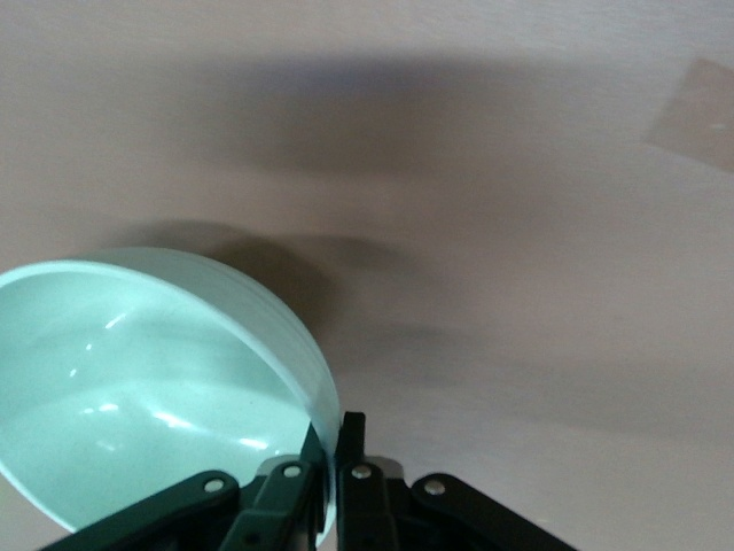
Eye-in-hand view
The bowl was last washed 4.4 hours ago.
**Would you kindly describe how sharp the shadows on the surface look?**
Mostly soft and blurry.

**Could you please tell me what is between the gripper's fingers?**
The rim of a pale green bowl is between the gripper's fingers.

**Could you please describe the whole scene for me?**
A black gripper is at the bottom of the view, with a shiny, pale mint-green bowl at its fingertips on the left. Behind them is a plain, light greyish surface with soft, dark shadows across it. A slightly darker, brownish patch shows at the right edge.

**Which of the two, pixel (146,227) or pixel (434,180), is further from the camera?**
Pixel (146,227).

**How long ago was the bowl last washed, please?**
4.4 hours ago.

